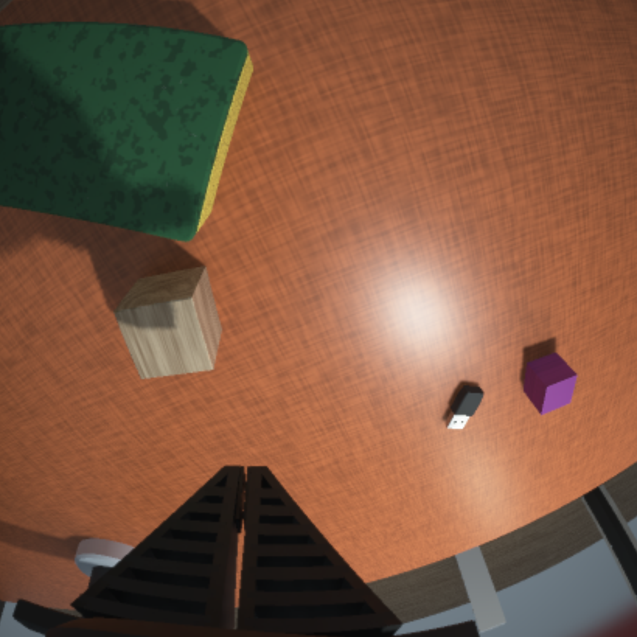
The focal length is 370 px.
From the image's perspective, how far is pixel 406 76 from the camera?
0.399ft

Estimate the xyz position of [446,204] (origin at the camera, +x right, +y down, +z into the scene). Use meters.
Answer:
(0.055, -0.049, 0.149)

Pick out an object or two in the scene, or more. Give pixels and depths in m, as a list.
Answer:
- cube (171, 323): 0.127 m
- sponge (101, 121): 0.086 m
- plug (463, 406): 0.198 m

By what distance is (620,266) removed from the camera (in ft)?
0.567

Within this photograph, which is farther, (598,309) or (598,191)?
(598,309)

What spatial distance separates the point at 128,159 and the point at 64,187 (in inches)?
0.95

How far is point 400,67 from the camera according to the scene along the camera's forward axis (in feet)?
0.392

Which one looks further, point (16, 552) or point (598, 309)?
point (16, 552)

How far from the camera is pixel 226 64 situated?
85 mm

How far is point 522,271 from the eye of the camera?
0.552 feet

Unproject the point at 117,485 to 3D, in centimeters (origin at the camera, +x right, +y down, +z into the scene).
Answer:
(-14.2, 11.6, 21.6)

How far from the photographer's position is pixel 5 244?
0.426 ft

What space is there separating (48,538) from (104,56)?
40.4 centimetres

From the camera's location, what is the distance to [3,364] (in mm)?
159

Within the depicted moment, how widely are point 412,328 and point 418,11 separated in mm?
144

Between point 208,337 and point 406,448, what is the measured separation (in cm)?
14.8

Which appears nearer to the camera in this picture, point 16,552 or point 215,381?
point 215,381

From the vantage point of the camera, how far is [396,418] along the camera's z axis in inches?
8.15
